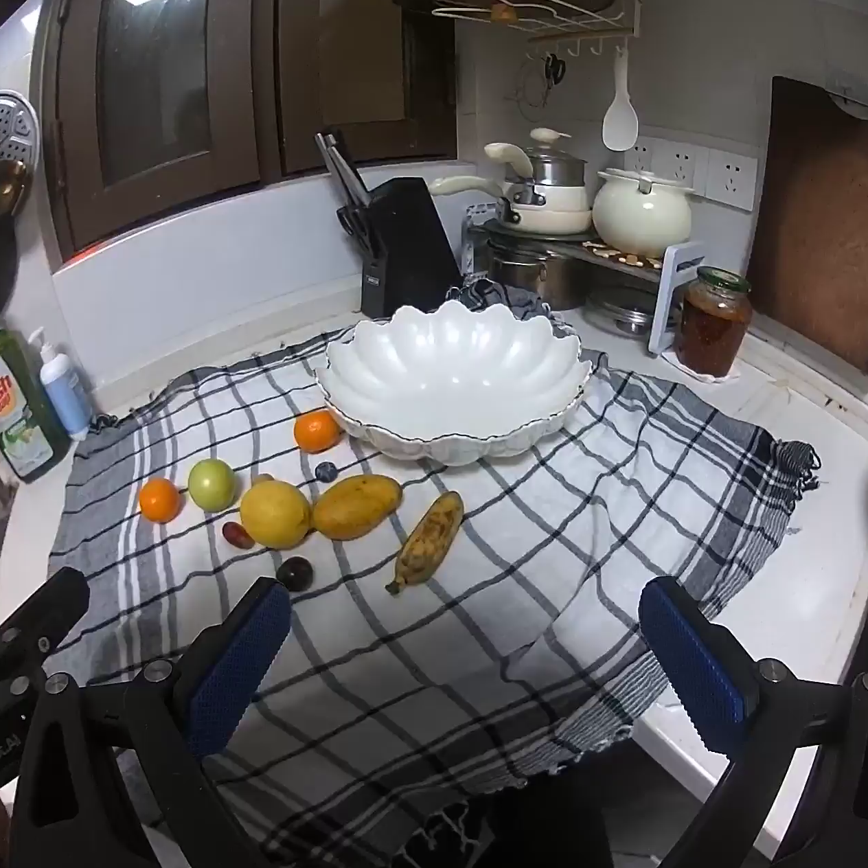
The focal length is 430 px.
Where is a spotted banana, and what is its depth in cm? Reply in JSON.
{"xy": [429, 540], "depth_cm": 30.5}
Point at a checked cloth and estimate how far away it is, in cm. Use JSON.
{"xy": [431, 657], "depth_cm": 26.1}
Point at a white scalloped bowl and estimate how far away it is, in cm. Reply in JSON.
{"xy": [452, 382], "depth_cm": 50.9}
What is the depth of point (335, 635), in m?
0.269
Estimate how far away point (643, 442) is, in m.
0.406
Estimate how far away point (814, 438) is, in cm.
43.0
